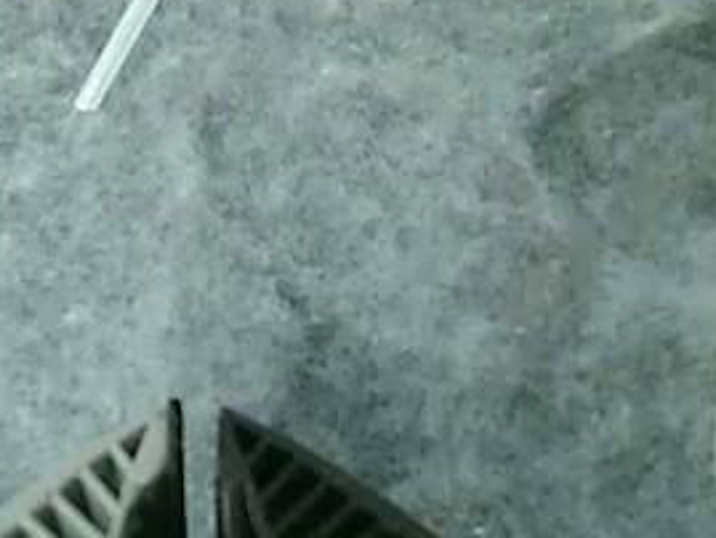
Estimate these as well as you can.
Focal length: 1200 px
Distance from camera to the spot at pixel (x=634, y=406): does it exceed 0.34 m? No
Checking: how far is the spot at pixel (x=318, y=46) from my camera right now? I'd say 0.171 m.
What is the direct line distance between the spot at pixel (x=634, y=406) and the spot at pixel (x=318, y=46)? ~0.066 m
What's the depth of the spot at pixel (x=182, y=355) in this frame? I'd estimate 0.160 m.
